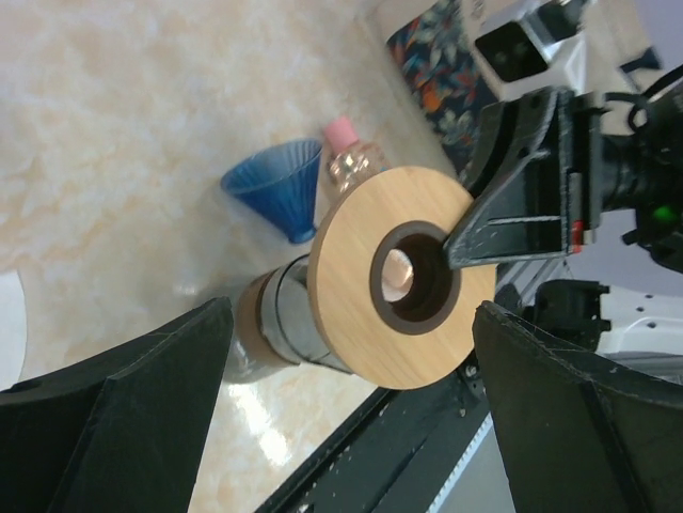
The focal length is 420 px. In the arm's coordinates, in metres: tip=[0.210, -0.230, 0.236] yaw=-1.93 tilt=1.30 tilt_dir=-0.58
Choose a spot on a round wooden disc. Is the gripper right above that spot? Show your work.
Round wooden disc: pixel (392, 358)
Where the gripper would land: (168, 361)
Offset right in the image ≈ 0.066 m
Offset up in the image ≈ -0.008 m
Image right, in the arm's axes = (cos(yaw), sin(yaw)) = (cos(-1.93), sin(-1.93)) = (-0.352, -0.936)
Image up, in the arm's axes = (-sin(yaw), cos(yaw)) = (0.936, -0.352)
Move = offset right × image right + offset up × image up = 0.066 × (-0.352, -0.936) + (-0.008) × (0.936, -0.352) = (-0.031, -0.059) m
New position = tip + move = (0.210, -0.230) + (-0.031, -0.059) = (0.179, -0.289) m
Length of the move = √((-0.031)² + (-0.059)²) = 0.067 m
Lined up (within 0.02 m)? 0.067 ≥ 0.02, so no
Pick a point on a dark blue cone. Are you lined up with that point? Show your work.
Dark blue cone: pixel (267, 192)
Where the gripper would land: (168, 361)
Offset right in the image ≈ 0.043 m
Offset up in the image ≈ 0.134 m
Image right, in the arm's axes = (cos(yaw), sin(yaw)) = (cos(-1.93), sin(-1.93)) = (-0.352, -0.936)
Image up, in the arm's axes = (-sin(yaw), cos(yaw)) = (0.936, -0.352)
Move = offset right × image right + offset up × image up = 0.043 × (-0.352, -0.936) + 0.134 × (0.936, -0.352) = (0.110, -0.087) m
New position = tip + move = (0.210, -0.230) + (0.110, -0.087) = (0.320, -0.317) m
Length of the move = √(0.110² + (-0.087)²) = 0.140 m
Lined up (within 0.02 m)? 0.140 ≥ 0.02, so no
